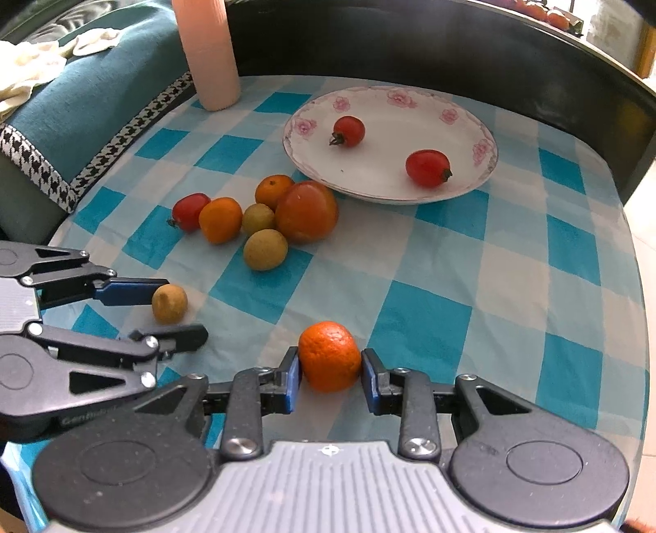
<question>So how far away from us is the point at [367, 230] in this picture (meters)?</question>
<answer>0.217 meters</answer>
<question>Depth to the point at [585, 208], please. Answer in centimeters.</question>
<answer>21.2 centimeters</answer>
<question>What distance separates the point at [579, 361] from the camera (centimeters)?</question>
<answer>15.0 centimeters</answer>
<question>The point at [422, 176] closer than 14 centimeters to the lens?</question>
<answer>no</answer>
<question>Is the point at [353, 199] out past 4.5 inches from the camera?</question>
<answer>yes</answer>
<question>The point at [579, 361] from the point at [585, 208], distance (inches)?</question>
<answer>6.4 inches</answer>
